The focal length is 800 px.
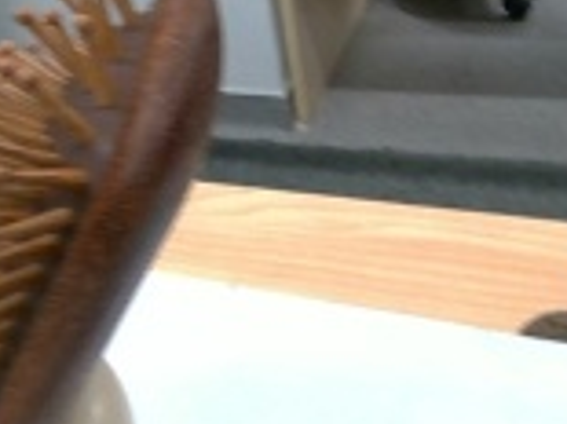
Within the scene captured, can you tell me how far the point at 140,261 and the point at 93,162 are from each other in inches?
0.66

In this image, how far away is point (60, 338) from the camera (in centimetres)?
12.7

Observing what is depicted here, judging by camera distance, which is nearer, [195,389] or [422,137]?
[195,389]

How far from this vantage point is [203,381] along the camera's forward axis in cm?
33.7

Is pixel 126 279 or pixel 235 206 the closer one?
pixel 126 279

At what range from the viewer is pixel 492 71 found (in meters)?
1.66

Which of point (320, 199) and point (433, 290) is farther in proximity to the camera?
point (320, 199)

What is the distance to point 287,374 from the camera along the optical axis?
33.5 centimetres

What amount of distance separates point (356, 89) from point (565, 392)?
4.604 feet

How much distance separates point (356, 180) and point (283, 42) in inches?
11.48

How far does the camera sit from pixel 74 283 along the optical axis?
121 mm

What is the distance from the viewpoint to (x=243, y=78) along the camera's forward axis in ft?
5.08

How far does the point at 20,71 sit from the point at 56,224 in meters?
0.03

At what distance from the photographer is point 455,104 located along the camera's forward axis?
5.201ft

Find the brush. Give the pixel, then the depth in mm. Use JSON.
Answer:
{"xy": [96, 235], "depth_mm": 116}

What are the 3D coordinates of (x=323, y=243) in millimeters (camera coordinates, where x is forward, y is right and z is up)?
(420, 20, -15)

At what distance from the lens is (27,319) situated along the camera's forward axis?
13.0 centimetres

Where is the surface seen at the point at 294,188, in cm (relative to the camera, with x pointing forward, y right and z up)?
(144.7, 1.6, 4.5)
